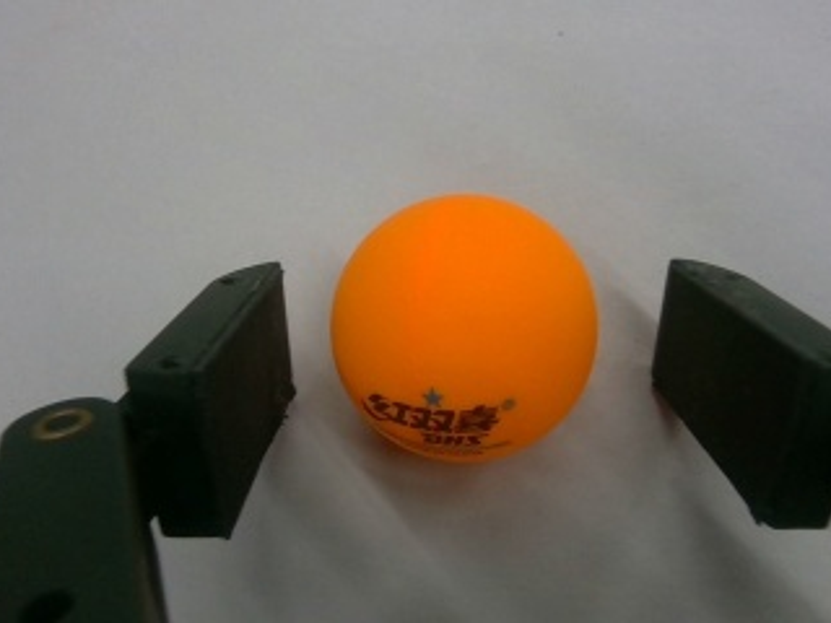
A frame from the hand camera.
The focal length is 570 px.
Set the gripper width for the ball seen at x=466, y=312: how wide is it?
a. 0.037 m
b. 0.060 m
a. 0.037 m

